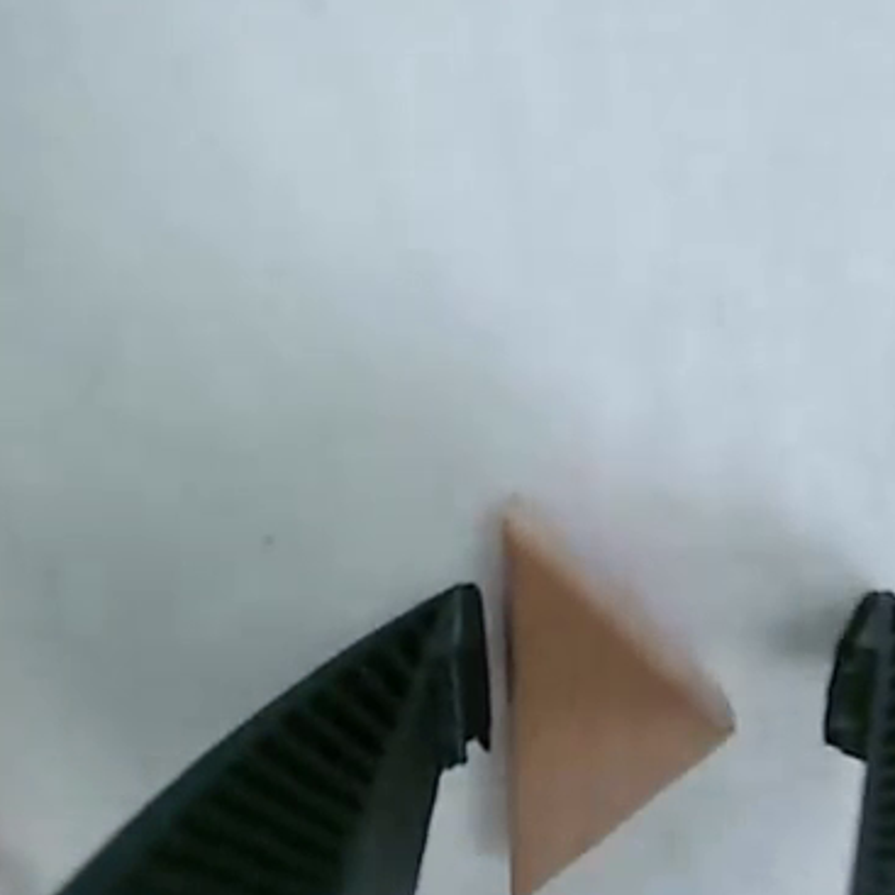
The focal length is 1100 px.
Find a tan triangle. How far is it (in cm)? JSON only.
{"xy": [586, 730], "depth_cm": 12.4}
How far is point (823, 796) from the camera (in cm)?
12.5
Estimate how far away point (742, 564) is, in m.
0.117
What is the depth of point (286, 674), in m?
0.125
